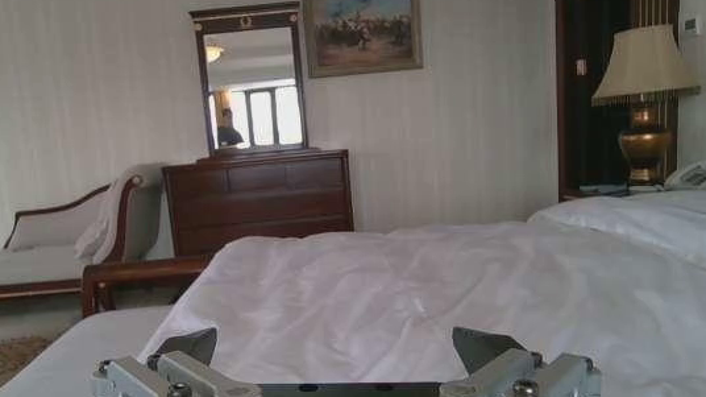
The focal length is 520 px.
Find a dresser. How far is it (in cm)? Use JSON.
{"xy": [293, 193], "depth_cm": 327.5}
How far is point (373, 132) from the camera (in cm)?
370.9
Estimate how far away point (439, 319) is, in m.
0.878
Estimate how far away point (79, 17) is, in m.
3.536
